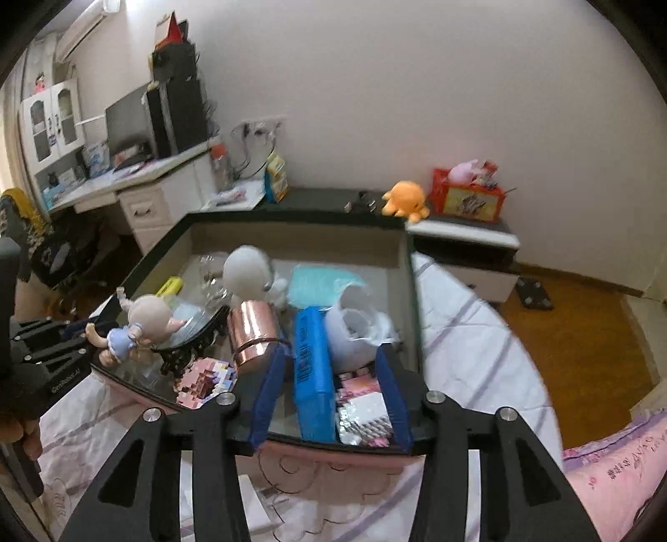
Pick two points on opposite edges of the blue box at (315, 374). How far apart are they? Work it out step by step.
Real size ~ 2.5 cm
Opposite edges: (294, 376), (333, 373)
Size in pixels = sqrt((333 - 294)**2 + (376 - 373)**2) = 39 px
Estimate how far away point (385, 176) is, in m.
1.18
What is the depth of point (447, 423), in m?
0.06
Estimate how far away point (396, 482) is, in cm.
13.0
